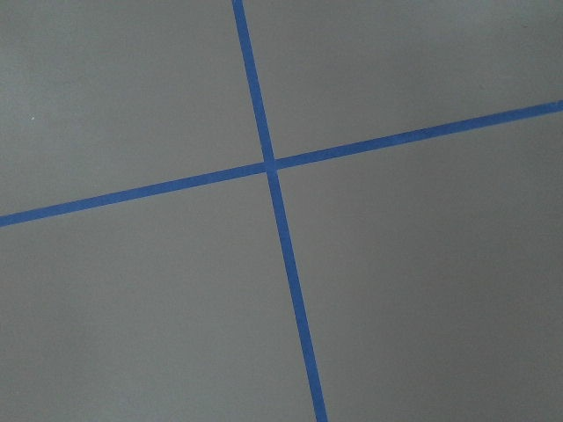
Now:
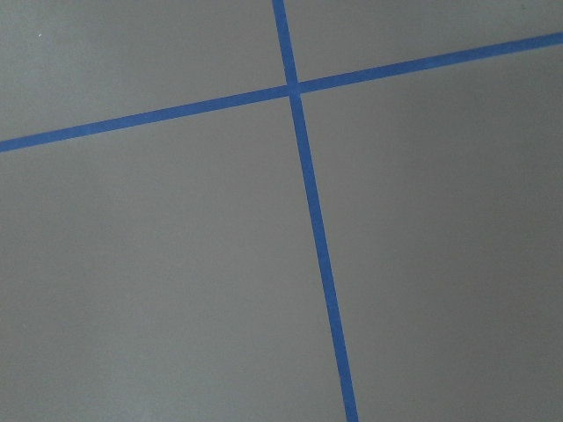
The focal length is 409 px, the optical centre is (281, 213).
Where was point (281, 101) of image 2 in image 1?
[260, 176]
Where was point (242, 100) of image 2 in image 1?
[223, 176]
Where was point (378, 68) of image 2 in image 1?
[349, 145]
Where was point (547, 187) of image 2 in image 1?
[511, 254]
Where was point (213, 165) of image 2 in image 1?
[196, 238]
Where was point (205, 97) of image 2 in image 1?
[188, 174]
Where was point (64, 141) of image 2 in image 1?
[56, 217]
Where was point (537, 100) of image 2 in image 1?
[497, 172]
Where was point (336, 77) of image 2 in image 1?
[310, 154]
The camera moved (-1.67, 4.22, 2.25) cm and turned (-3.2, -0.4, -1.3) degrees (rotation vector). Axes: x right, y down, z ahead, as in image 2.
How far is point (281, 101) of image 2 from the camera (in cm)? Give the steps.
In image 1: (260, 176)
Lens distortion: small
With the camera's turn undone = (260, 176) rotated by (3.2, 0.4, 1.3) degrees = (264, 152)
Shift in y = 152 - 101 = 51 px
Pixels from centre = 152 - 213 = -61 px
Depth = (focal length * move down - pixels from centre * move ahead) / shift = (409 * 4.22 - (-61) * 2.25) / 51 = (1725.98 - (-137.25)) / 51 = 1863.23 / 51 = 36.5 cm
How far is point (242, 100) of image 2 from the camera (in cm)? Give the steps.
In image 1: (223, 176)
Lens distortion: small
With the camera's turn undone = (223, 176) rotated by (3.2, 0.4, 1.3) degrees = (227, 152)
Shift in y = 152 - 100 = 52 px
Pixels from centre = 152 - 213 = -61 px
Depth = (focal length * move down - pixels from centre * move ahead) / shift = (409 * 4.22 - (-61) * 2.25) / 52 = (1725.98 - (-137.25)) / 52 = 1863.23 / 52 = 35.8 cm
